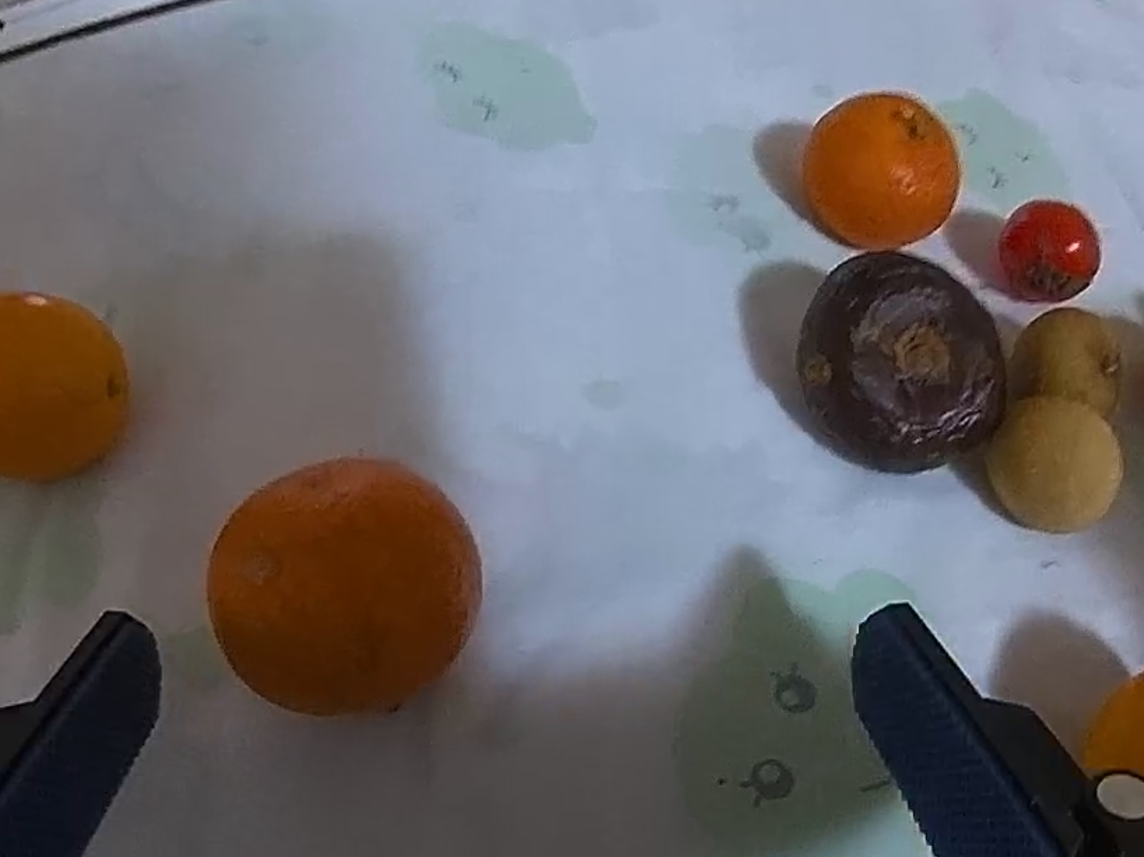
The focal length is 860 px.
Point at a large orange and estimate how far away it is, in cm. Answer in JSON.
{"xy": [344, 573], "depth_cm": 10.7}
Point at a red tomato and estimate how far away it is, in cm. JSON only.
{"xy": [1052, 252], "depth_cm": 16.9}
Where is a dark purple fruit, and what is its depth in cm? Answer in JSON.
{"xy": [904, 378], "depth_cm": 14.2}
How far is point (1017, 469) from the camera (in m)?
0.137
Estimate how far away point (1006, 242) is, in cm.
18.1
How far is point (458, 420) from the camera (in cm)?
16.2
